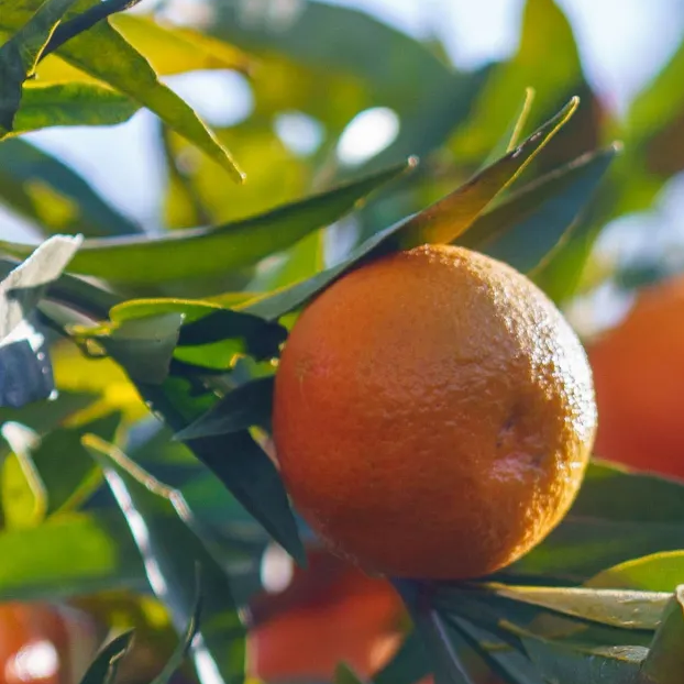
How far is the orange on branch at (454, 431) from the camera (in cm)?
134.7
